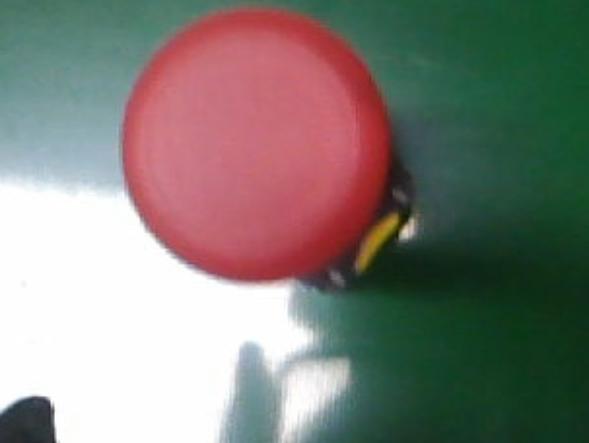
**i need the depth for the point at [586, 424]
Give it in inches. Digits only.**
7.9

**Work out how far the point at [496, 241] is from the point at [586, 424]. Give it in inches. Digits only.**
1.7

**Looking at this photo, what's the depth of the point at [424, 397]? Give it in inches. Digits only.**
8.0

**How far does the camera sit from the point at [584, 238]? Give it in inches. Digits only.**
8.0

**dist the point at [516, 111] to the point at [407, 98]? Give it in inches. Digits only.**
0.9

